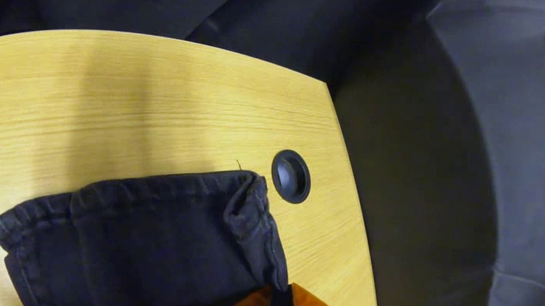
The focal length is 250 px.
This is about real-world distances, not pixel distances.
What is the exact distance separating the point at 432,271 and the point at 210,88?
33.6 cm

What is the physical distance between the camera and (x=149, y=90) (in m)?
0.159

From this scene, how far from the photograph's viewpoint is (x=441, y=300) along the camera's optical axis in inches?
8.09

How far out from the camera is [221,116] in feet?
0.657

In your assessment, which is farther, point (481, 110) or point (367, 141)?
point (367, 141)

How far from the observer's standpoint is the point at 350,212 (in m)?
0.294

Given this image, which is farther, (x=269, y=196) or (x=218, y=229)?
(x=269, y=196)

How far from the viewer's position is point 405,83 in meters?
0.255

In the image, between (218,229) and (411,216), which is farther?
(411,216)

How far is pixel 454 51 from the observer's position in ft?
0.646

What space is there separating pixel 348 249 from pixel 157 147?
24.6 cm

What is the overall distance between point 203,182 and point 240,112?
9.0cm

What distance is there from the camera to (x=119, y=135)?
0.134 metres

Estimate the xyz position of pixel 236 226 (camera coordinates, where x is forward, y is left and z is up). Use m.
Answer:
(0.153, 0.024, -0.053)

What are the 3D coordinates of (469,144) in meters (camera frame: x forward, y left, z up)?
(0.198, -0.202, 0.019)

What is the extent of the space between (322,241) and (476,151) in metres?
0.199

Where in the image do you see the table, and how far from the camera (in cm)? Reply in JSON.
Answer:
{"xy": [102, 107], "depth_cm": 12.9}

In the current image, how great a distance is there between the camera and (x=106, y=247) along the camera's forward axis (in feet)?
0.323
